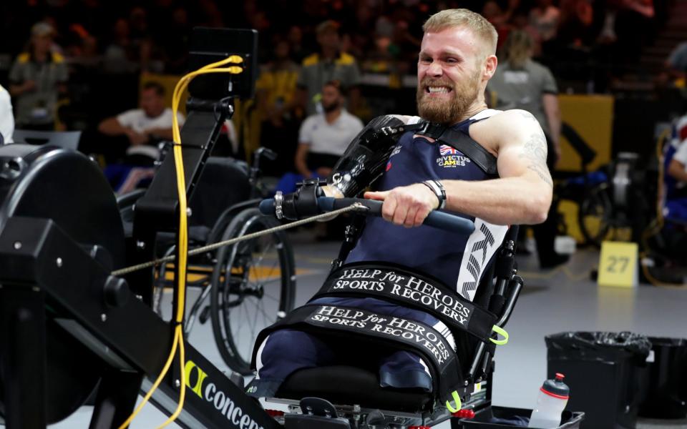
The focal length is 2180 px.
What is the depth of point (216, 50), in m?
5.16
